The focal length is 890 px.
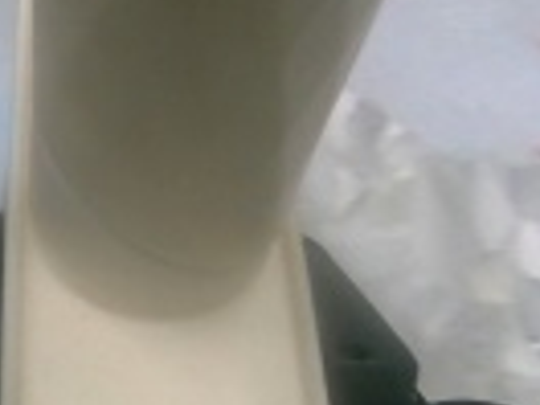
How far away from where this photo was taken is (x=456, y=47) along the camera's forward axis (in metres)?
0.227

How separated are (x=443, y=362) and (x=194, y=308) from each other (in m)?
0.098

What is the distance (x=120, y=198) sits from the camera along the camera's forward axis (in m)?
0.079

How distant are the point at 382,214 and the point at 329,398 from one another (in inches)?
4.25

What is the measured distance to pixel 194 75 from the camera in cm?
6.9

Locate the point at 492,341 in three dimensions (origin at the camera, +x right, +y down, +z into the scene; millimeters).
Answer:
(40, 26, 178)

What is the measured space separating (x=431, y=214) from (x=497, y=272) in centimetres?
1.7

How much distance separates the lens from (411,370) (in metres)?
0.090

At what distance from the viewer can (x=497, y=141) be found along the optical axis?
21.1 centimetres

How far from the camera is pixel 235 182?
0.259 ft

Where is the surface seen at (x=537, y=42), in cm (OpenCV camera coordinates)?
(6.0, -3.7, 23.1)

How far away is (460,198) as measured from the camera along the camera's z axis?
0.648 feet

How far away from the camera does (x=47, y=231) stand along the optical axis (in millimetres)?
86

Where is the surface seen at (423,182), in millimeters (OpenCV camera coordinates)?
(30, -4, 197)

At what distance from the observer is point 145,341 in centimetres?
8.2
